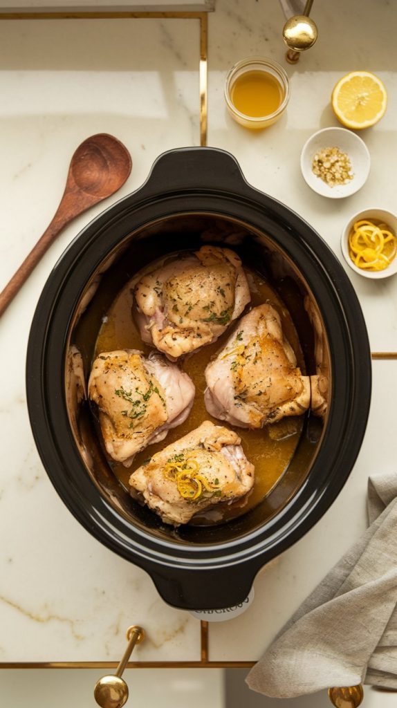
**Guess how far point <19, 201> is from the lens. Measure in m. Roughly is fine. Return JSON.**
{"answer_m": 1.01}

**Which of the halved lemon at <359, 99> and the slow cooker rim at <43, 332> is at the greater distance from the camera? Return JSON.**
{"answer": "halved lemon"}

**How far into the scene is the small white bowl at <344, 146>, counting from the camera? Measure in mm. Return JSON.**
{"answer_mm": 1001}

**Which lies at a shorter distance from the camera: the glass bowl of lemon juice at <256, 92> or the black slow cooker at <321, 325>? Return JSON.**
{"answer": "black slow cooker"}

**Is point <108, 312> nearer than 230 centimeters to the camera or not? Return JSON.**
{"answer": true}

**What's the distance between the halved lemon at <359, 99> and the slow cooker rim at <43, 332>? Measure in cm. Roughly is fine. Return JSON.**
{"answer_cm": 40}

